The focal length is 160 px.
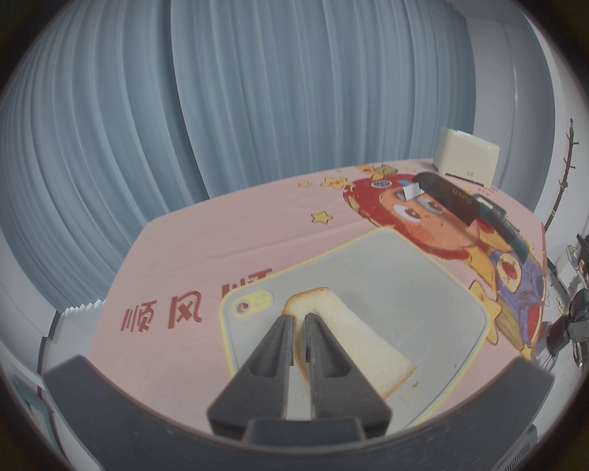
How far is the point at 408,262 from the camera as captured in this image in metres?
0.17

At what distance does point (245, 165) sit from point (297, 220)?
720mm

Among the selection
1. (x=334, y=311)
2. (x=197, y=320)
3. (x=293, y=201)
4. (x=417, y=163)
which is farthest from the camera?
(x=417, y=163)

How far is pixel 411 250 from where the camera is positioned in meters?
0.19

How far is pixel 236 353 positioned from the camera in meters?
0.12

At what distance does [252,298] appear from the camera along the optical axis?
0.536ft

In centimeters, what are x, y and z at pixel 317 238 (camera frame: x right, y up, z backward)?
(3.3, -0.5, -23.1)

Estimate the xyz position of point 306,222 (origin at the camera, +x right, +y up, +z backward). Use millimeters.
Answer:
(20, 22, -266)

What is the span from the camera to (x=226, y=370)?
0.355ft

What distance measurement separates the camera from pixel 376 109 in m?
0.85

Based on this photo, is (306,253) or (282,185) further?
(282,185)

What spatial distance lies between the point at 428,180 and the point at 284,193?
31.8 cm

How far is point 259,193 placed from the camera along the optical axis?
385 mm

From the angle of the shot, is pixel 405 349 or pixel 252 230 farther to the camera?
pixel 252 230

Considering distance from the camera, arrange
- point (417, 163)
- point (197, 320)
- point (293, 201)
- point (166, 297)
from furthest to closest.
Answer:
point (417, 163)
point (293, 201)
point (166, 297)
point (197, 320)

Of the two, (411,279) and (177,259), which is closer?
(411,279)

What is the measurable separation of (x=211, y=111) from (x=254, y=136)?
261 mm

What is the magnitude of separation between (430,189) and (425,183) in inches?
0.69

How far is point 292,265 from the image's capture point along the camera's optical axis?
197 mm

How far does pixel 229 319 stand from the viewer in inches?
5.77

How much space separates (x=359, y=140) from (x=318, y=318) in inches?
46.44

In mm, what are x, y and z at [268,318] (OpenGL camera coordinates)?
(-26, -81, -145)

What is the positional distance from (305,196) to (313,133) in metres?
0.71
